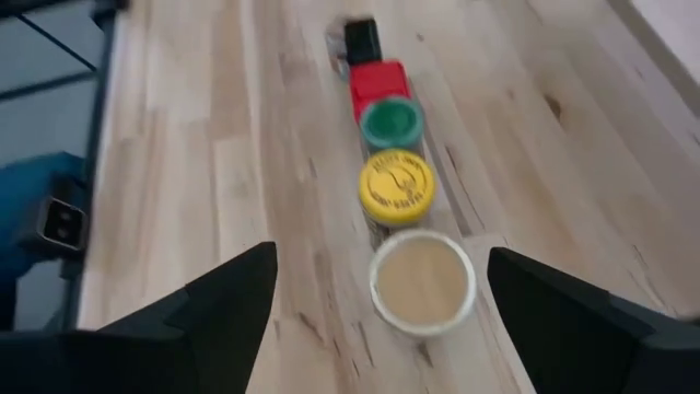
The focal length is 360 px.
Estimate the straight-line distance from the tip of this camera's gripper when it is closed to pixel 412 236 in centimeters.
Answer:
10.0

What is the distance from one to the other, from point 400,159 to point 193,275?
23.1cm

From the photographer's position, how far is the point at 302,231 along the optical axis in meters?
0.337

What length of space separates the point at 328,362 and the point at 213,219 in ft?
0.586

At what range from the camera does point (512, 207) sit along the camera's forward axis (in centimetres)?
32.0

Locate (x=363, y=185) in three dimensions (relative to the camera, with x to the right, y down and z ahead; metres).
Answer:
(0.008, -0.009, 0.225)

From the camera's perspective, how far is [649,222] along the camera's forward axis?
0.299m

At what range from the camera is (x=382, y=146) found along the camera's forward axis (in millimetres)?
241

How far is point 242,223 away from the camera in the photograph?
34.9 cm

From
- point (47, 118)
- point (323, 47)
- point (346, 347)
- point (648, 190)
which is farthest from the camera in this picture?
point (47, 118)

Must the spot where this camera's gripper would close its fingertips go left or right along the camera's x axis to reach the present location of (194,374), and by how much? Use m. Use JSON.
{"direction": "left", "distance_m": 0.038}

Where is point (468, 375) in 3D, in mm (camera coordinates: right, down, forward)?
(90, 135, 270)

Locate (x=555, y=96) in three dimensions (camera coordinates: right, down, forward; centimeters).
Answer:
(21.1, -10.7, 36.4)

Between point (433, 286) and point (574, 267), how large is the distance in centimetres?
17.1

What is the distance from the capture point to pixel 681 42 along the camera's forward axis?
19.6cm

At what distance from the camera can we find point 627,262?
0.288m

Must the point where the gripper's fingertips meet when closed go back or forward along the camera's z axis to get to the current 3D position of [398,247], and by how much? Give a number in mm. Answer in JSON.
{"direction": "forward", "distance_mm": 97}

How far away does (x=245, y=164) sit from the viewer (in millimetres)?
379

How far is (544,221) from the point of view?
311 millimetres

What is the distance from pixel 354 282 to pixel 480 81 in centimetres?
25.6

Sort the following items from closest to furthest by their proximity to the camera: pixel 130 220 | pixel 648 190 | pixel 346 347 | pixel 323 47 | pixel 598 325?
pixel 598 325
pixel 346 347
pixel 648 190
pixel 130 220
pixel 323 47

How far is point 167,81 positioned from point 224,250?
255 millimetres

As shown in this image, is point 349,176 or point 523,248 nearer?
point 523,248

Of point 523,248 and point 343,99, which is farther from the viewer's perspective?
point 343,99

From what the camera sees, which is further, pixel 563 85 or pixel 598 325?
pixel 563 85

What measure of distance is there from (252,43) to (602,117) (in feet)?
1.358

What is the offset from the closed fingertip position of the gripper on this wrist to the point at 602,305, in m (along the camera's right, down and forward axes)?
(0.039, 0.002, -0.040)
